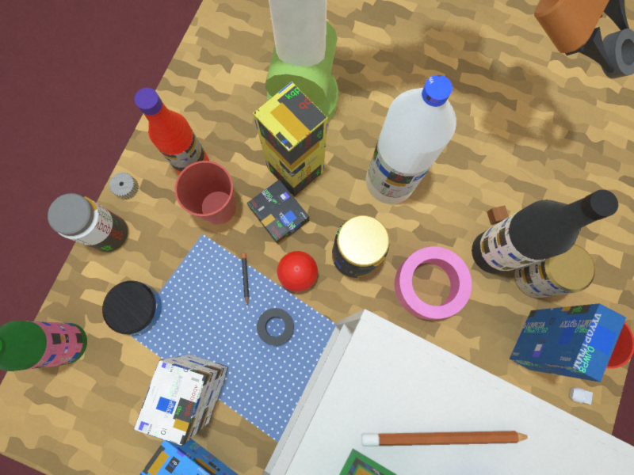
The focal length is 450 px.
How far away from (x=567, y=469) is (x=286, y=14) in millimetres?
549

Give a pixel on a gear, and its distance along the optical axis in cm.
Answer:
[124,185], 77.2 cm

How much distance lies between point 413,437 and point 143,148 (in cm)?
68.0

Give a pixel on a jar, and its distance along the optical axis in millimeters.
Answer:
(360, 246), 649 millimeters

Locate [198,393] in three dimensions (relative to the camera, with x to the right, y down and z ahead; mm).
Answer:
(-150, 198, 575)

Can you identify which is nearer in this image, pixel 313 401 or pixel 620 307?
pixel 313 401

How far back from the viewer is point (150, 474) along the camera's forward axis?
0.634 metres

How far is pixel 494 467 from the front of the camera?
0.347m

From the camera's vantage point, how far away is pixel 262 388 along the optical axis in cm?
72.7

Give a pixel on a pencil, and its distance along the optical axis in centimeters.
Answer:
(442, 438), 34.2 centimeters

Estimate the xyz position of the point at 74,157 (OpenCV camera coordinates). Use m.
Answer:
(-0.816, -0.271, 1.527)

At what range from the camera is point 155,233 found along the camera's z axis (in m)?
0.779

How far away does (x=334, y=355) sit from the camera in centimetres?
54.7

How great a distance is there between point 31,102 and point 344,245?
4.779 ft

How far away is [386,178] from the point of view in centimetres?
68.9

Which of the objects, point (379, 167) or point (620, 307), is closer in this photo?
point (379, 167)

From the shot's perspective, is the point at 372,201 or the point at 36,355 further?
the point at 372,201

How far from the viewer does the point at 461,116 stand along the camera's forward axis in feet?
2.724

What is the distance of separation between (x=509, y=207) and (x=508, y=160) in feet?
0.291

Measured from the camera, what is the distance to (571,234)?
1.809ft
